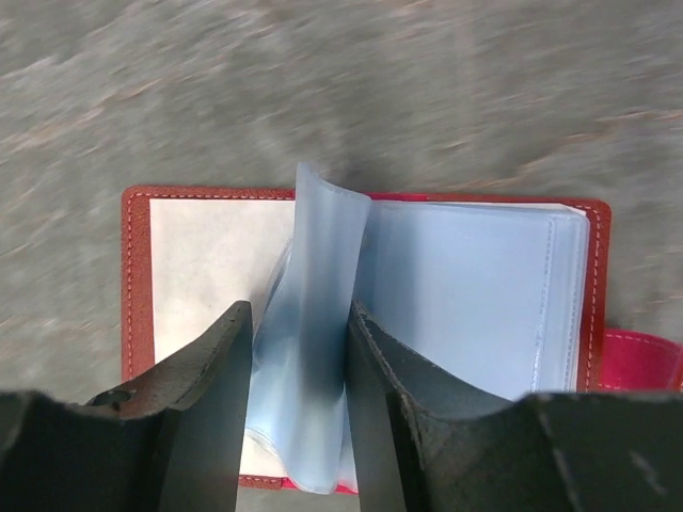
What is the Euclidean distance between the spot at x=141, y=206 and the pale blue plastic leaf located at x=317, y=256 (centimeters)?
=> 6.5 centimetres
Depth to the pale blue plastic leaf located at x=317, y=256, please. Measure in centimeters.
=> 14.6 centimetres
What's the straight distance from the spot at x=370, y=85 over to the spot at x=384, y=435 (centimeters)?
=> 11.4 centimetres
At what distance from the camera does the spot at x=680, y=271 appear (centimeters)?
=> 15.6 centimetres
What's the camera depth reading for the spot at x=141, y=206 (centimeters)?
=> 15.6 centimetres
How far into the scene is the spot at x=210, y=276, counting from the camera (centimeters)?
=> 15.7 centimetres
